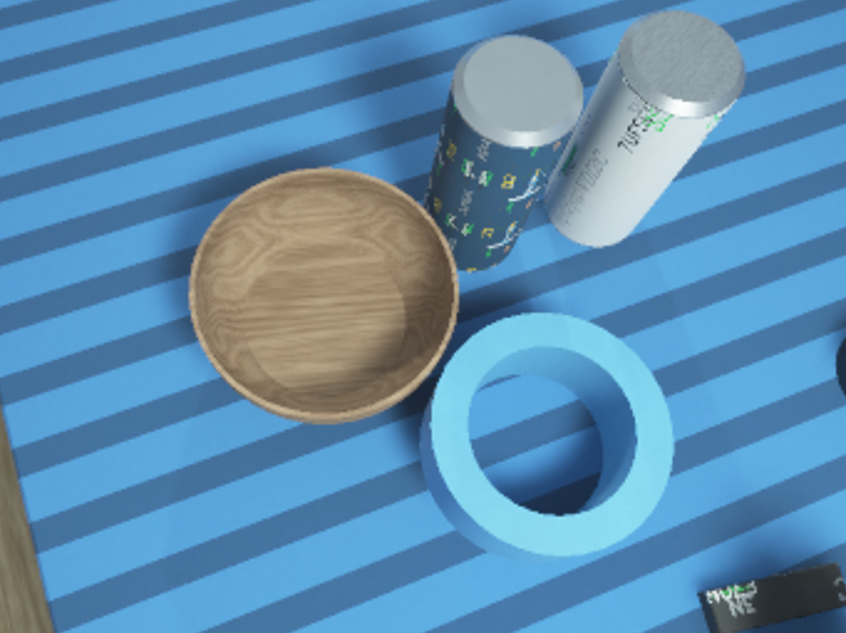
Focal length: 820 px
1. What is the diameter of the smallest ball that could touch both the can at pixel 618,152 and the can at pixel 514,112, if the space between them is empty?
18 mm
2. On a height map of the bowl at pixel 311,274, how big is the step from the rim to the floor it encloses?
44 mm
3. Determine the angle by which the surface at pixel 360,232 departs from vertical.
40 degrees
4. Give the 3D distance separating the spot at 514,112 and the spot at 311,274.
150 mm
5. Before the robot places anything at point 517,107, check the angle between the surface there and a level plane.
0 degrees
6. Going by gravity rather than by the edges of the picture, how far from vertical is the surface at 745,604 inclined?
90 degrees
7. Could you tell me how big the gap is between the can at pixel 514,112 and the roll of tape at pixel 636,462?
41 mm
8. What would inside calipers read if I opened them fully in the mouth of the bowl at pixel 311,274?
119 mm
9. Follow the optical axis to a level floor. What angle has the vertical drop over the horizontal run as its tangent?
69 degrees
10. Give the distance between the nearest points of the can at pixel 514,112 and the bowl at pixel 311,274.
6 mm
